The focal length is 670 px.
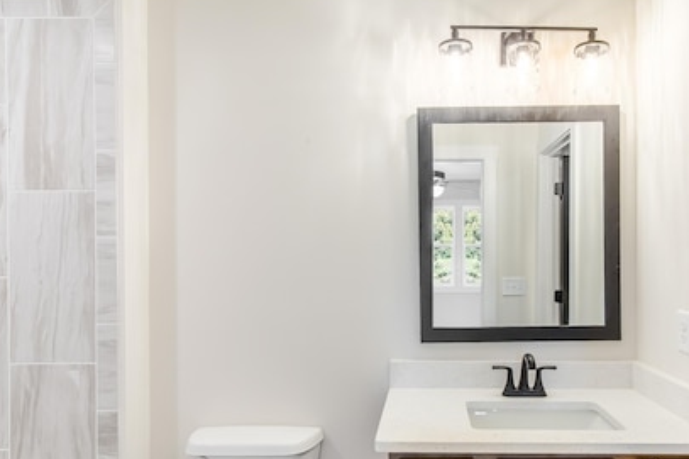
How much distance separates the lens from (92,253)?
237cm

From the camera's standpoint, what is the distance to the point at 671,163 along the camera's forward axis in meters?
2.00

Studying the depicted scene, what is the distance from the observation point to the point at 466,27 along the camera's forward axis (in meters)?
2.39

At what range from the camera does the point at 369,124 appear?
96.8 inches

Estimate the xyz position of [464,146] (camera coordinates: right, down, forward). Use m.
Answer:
(0.43, -0.30, 2.39)

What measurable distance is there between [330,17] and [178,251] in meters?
1.02

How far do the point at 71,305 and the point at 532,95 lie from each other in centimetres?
177

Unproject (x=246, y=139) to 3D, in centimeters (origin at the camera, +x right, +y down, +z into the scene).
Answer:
(-35, -32, 250)

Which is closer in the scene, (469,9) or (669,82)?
(669,82)

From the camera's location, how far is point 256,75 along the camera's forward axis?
2.51 metres

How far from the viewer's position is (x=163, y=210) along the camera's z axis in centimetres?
252

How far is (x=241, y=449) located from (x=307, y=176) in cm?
97

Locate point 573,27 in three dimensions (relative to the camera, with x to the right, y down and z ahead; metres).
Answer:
(0.83, -0.73, 2.37)

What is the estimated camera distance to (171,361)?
2.50 metres

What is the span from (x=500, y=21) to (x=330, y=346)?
1.34 m

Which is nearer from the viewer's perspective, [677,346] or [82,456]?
[677,346]

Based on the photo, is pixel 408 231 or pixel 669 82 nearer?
pixel 669 82

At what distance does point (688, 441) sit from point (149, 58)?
218cm

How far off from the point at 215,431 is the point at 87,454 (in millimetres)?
430

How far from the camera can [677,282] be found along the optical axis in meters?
1.94

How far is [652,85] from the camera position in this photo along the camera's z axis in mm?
2177
